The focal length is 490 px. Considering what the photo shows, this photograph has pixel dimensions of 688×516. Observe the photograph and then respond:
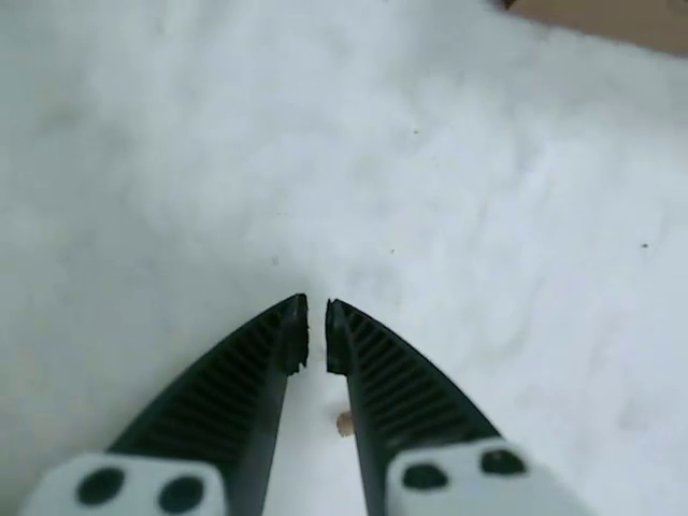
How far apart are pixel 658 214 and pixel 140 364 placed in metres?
0.14

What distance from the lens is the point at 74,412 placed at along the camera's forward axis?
0.13m

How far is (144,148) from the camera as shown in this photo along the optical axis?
0.13 meters

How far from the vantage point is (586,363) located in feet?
0.42

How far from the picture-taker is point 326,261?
0.13 m

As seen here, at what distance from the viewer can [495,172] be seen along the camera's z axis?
131 millimetres

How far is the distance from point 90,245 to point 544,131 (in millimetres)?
124

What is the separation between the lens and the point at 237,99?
0.13 m

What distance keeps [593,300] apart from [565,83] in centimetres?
5.9

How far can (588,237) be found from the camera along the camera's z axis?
13.0 centimetres

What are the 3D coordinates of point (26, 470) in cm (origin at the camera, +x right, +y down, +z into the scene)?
(-8.0, 5.6, 12.4)

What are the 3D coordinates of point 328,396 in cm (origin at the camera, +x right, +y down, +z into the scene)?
(-0.3, 3.8, 12.8)

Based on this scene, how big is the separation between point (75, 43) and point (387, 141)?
8.8 centimetres

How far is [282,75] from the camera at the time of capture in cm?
13.3

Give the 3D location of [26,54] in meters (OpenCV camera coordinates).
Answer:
(-0.084, -0.053, 0.131)

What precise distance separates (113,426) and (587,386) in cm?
12.3

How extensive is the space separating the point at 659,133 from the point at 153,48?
139 millimetres

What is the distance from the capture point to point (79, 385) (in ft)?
0.41
